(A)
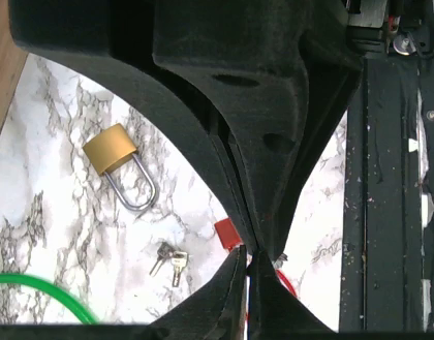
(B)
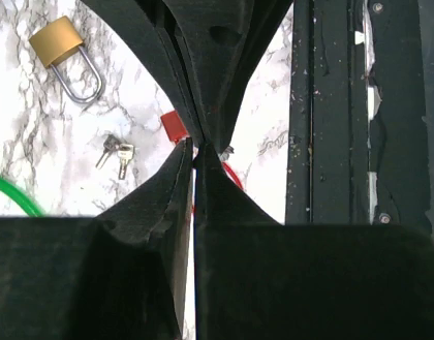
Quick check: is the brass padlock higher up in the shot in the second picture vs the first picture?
yes
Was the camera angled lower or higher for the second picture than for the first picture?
lower
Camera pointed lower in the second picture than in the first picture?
yes
